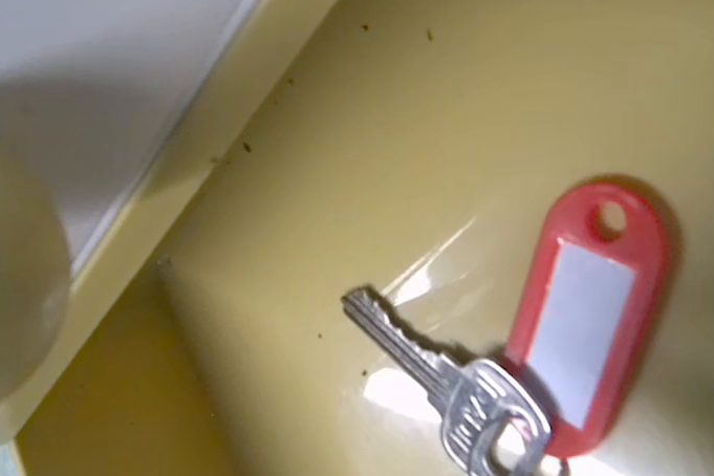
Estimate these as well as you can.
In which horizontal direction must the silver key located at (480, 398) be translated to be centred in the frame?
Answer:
left
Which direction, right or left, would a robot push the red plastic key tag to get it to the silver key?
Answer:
left
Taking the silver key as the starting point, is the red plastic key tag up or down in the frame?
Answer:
up
